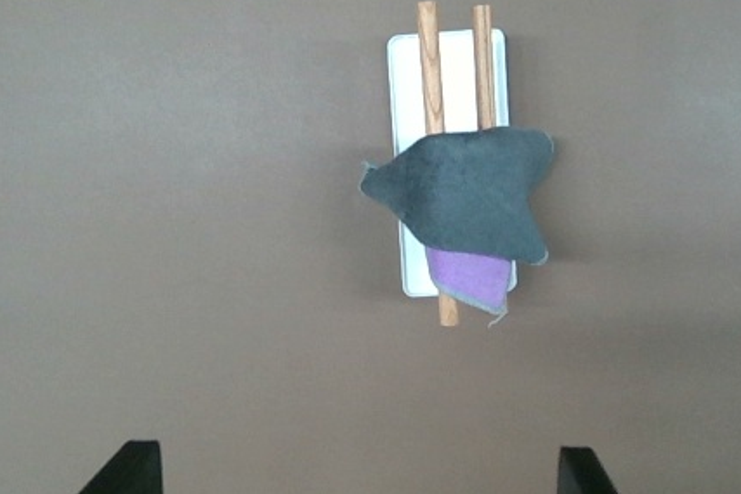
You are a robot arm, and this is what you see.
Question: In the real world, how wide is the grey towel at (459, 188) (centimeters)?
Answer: 8.5 centimeters

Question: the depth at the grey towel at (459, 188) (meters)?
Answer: 0.488 meters

